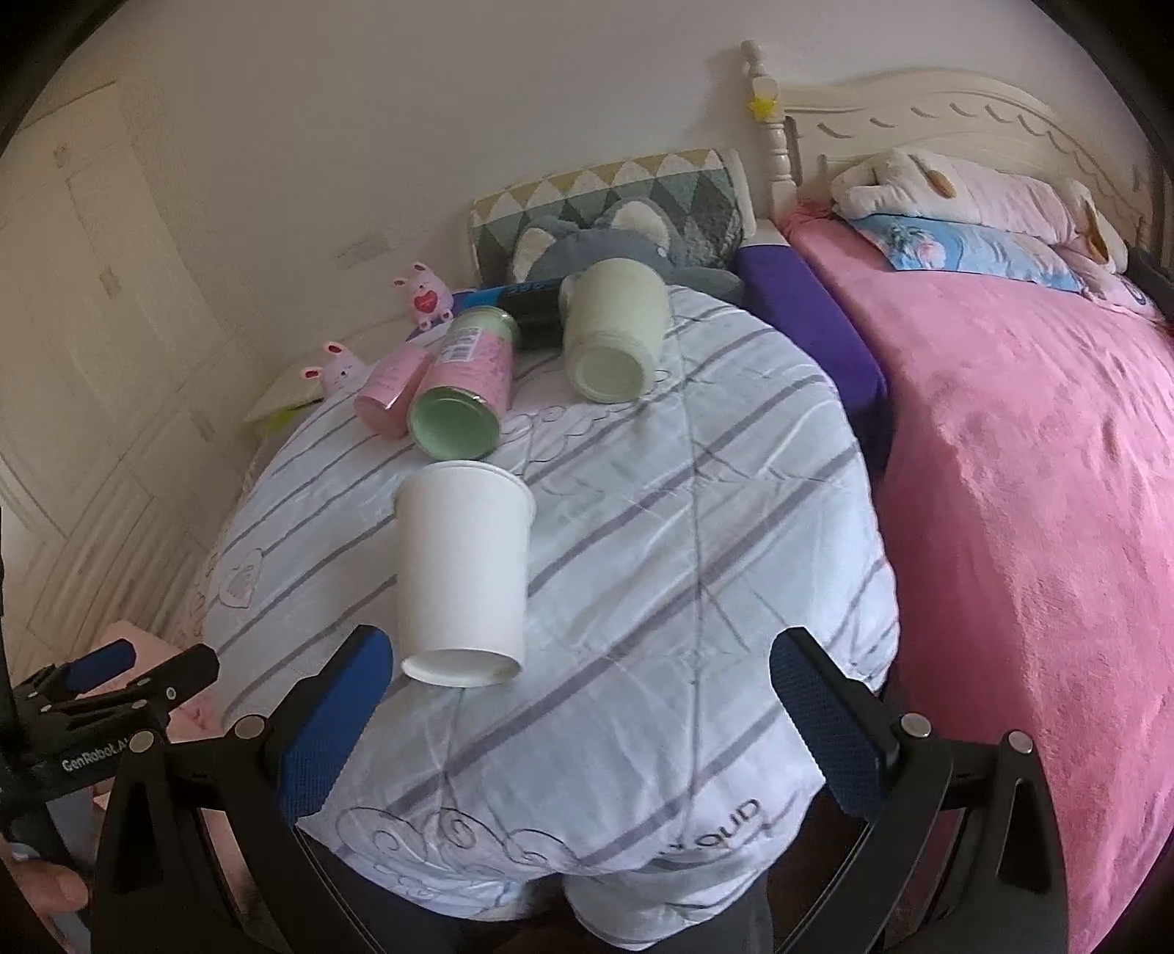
**Question:** Does the white paper cup at (464, 572) measure less than 4 in in width? (Y/N)
**Answer:** Y

**Question:** Which way across the photo must the small pink cup at (392, 390) be dragged so that it reaches the pale green jar? Answer right or left.
**Answer:** right

**Question:** For the pale green jar to reach the white paper cup at (464, 572), which vertical direction in the image does it need to move?
**Answer:** down

**Question:** In comparison to the white paper cup at (464, 572), how is the dark bottle placed relative to the camera: farther or closer?
**Answer:** farther

**Question:** Say whether the white paper cup at (464, 572) appears up or down from the small pink cup at (392, 390) in the image.
**Answer:** down

**Question:** Does moving the white paper cup at (464, 572) to where the small pink cup at (392, 390) is mean moving it farther from the camera or closer to the camera?
**Answer:** farther

